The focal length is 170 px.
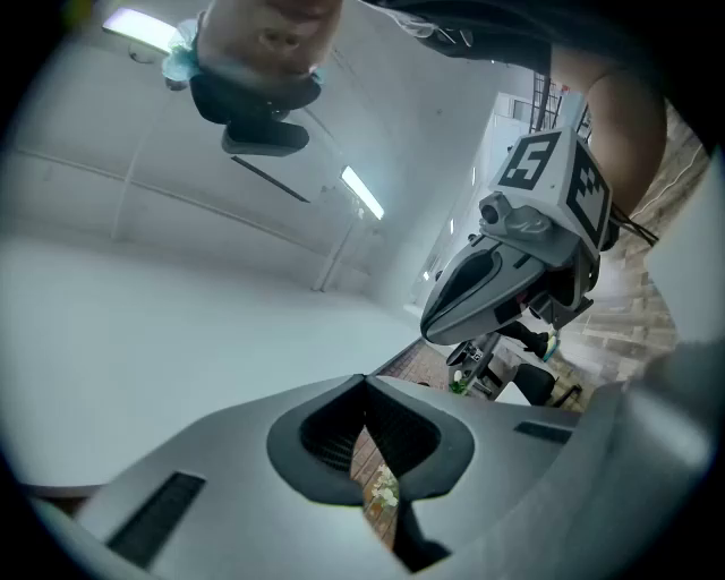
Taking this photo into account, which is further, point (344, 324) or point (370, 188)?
point (370, 188)

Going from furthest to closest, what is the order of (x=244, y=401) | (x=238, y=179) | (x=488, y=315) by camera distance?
1. (x=238, y=179)
2. (x=244, y=401)
3. (x=488, y=315)

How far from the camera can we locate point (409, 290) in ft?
11.16

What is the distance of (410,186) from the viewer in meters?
2.96

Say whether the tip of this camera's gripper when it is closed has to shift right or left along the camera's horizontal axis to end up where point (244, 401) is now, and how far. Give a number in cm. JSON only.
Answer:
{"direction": "left", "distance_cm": 43.1}

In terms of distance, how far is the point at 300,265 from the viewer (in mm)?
2161

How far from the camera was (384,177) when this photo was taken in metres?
2.34

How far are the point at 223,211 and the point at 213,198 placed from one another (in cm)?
16.4

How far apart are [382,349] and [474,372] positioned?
2.741 ft

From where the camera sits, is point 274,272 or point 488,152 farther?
point 488,152

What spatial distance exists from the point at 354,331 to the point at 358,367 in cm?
55.2

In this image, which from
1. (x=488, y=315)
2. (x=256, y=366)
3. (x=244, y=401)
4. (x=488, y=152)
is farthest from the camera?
(x=488, y=152)

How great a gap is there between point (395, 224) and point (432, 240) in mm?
798

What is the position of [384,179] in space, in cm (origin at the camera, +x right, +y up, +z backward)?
(34.9, 175.6, -237.5)

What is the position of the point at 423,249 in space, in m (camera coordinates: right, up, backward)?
(1.227, 0.849, -3.282)

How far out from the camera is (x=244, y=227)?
142.4cm

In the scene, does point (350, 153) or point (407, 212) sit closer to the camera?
point (350, 153)

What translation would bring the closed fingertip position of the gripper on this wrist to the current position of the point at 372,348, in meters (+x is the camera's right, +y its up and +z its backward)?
(0.080, -0.448, -1.356)

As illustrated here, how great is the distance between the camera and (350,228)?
2.20 m

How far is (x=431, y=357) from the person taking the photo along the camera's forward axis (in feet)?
7.99

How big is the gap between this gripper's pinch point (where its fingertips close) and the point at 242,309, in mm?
1165

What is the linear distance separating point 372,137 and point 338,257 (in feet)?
5.61

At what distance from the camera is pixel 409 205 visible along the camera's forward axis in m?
3.20

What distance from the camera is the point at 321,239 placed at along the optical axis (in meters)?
2.30

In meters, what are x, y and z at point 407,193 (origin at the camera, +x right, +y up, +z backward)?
(0.873, 1.918, -2.989)

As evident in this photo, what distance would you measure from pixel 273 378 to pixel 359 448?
51.9 cm

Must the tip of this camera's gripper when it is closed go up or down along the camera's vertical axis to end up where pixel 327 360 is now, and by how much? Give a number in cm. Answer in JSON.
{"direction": "down", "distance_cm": 36.8}
